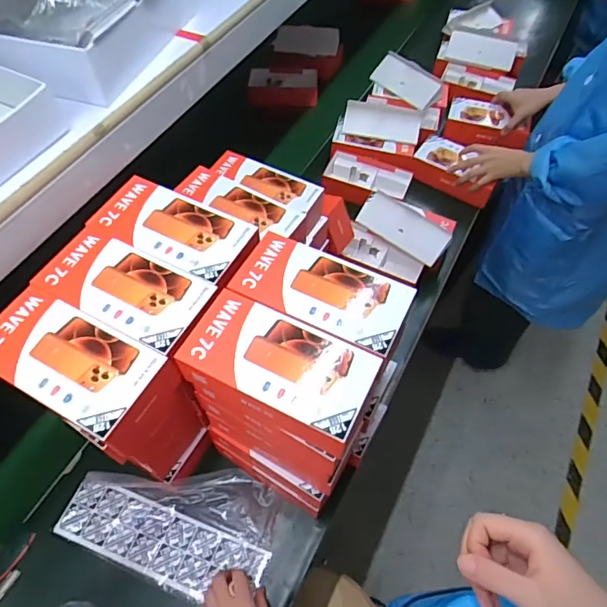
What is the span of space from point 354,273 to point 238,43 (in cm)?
42.4

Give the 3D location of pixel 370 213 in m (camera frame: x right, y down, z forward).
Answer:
(0.133, -0.180, 0.937)

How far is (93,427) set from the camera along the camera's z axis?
0.415 metres

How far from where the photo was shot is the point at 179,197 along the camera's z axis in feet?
1.874

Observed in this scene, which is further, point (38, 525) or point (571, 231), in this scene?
point (571, 231)

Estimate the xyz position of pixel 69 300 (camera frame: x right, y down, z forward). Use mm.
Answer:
(-243, -3, 487)

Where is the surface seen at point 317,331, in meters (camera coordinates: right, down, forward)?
(0.014, 0.028, 0.468)

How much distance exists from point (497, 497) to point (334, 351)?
1211 millimetres

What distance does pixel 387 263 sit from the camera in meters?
0.924

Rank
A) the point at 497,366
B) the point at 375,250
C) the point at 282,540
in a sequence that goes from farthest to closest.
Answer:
the point at 497,366, the point at 375,250, the point at 282,540

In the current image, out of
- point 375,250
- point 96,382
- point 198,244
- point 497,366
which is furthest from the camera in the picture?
point 497,366

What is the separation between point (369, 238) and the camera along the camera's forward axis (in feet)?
3.084

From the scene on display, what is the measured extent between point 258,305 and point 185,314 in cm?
7.4

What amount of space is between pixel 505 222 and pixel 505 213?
3.0 cm

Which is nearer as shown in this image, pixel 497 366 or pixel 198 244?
pixel 198 244

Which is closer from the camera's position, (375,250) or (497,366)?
(375,250)

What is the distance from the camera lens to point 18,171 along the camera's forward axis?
19.35 inches

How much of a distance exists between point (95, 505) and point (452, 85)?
4.089 feet

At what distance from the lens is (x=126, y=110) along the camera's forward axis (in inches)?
21.77

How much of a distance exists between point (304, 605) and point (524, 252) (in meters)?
0.892

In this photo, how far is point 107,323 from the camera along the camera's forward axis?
1.548ft

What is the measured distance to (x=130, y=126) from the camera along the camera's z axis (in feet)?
1.854

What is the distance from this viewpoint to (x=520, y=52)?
4.358ft
